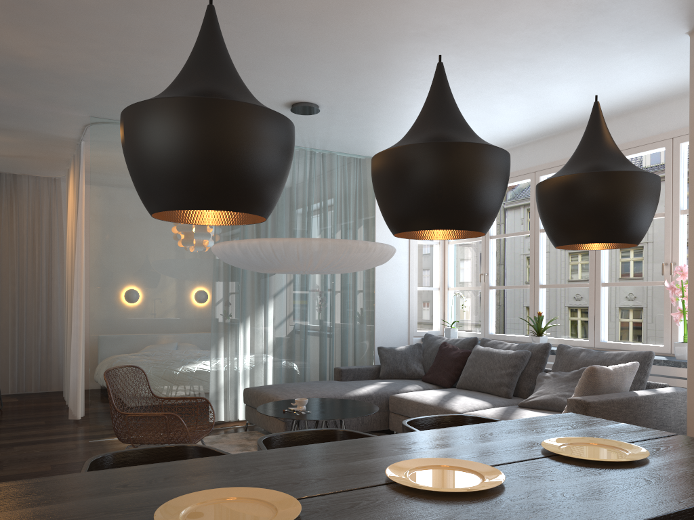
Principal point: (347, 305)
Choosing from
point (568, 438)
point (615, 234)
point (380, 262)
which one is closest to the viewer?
point (615, 234)

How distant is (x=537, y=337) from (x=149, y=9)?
4.04 meters

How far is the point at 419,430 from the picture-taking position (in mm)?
2517

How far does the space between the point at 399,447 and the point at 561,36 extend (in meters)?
2.73

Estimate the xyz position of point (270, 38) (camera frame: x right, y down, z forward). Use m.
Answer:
(-0.46, -1.60, 3.59)

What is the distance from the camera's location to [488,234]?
6322 millimetres

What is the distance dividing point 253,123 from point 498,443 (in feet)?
5.06

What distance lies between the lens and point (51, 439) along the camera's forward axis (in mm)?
5205

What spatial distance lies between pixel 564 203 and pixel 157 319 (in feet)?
13.8

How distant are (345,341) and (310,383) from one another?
2.80ft

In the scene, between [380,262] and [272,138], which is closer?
[272,138]

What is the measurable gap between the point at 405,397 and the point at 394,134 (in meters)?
2.45

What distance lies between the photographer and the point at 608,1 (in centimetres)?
313

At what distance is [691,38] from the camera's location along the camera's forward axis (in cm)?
348

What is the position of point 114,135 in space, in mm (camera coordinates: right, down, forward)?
(-2026, -1481, 5217)

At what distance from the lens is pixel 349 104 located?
188 inches

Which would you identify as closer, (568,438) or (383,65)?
(568,438)

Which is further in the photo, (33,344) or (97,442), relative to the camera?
(33,344)

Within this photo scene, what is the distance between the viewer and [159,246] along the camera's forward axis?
541cm

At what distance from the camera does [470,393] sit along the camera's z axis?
5085 mm

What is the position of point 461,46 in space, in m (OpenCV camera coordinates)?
(0.70, -1.59, 3.69)

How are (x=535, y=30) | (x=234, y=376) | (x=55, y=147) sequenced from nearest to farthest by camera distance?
(x=535, y=30) < (x=234, y=376) < (x=55, y=147)

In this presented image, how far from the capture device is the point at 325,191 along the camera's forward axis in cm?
622
